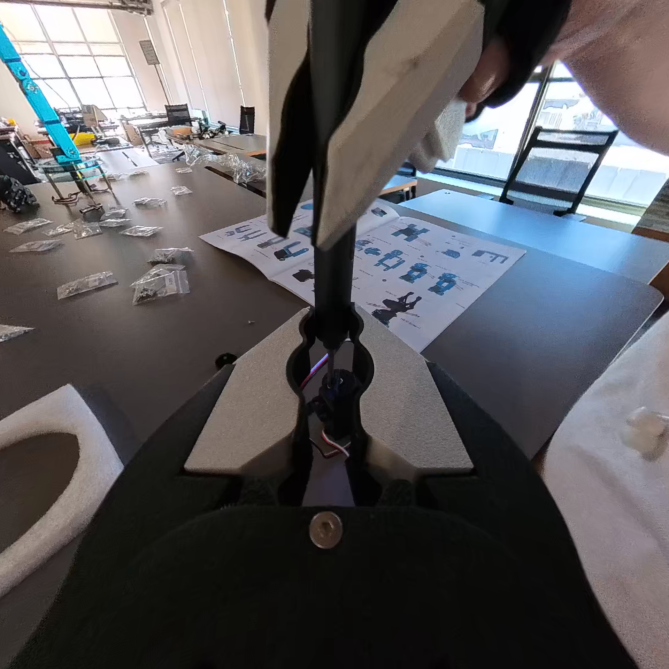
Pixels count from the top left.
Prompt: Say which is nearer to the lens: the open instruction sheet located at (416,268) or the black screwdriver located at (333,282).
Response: black screwdriver

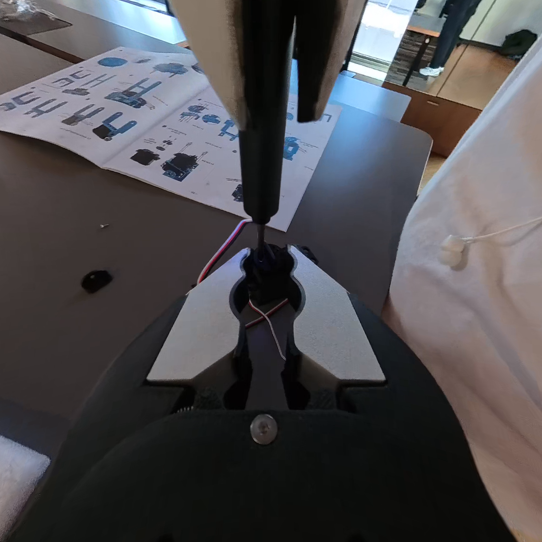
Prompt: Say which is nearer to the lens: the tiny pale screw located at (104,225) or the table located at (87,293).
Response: table

